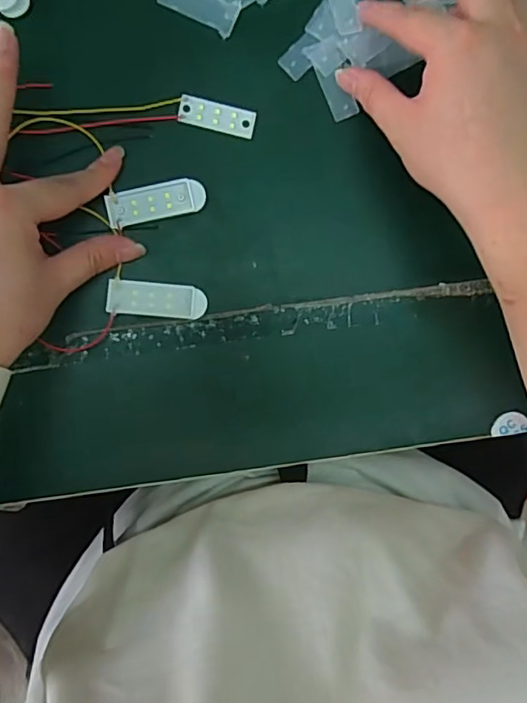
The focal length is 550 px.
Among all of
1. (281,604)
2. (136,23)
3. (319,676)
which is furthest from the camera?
(136,23)

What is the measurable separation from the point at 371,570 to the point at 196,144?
0.858ft

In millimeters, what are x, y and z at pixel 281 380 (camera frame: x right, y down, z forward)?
(11, 18, 349)

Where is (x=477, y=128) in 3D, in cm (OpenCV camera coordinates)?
(10.5, -10.9, 26.9)

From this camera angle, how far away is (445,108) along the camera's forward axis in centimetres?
27.4

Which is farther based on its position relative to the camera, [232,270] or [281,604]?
[232,270]

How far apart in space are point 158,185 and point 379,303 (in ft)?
0.506

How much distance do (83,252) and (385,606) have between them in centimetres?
24.2

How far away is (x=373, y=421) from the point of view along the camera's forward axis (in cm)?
35.8

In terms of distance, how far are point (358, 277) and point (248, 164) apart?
9.7cm

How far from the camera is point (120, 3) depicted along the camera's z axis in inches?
12.77

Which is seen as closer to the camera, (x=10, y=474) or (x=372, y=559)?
(x=372, y=559)

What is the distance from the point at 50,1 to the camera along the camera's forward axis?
321 millimetres

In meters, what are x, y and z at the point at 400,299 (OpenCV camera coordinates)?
(0.087, -0.034, 0.352)

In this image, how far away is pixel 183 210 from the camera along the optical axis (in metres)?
0.329

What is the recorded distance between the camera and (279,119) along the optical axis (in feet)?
1.109

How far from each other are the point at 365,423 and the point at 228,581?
133 mm

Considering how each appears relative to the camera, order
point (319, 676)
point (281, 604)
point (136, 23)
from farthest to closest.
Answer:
point (136, 23) → point (281, 604) → point (319, 676)

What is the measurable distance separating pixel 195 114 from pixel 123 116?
0.141ft

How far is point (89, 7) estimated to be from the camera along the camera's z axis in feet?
1.062

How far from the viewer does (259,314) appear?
1.125 ft

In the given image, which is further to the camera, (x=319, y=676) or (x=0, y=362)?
(x=0, y=362)

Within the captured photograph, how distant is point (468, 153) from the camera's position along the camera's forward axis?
0.274 metres
